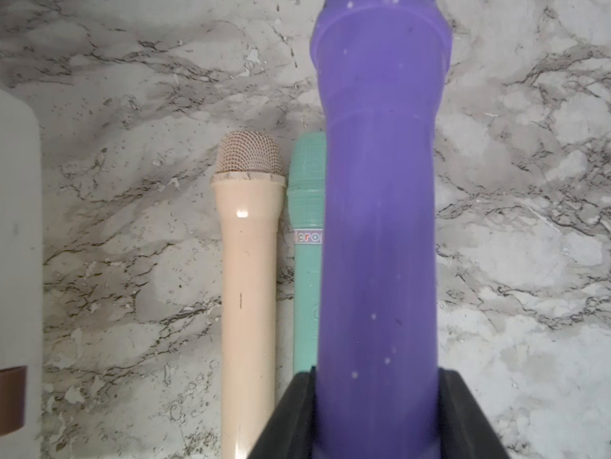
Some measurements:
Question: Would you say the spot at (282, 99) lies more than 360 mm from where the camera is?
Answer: No.

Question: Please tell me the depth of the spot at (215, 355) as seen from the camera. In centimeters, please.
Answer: 25.3 cm.

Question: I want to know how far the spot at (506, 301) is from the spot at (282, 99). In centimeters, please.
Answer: 22.7 cm.

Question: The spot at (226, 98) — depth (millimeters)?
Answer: 272 mm.

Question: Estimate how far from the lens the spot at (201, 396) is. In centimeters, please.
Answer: 25.1 cm.

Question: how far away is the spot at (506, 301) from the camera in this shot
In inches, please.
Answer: 9.0 in.

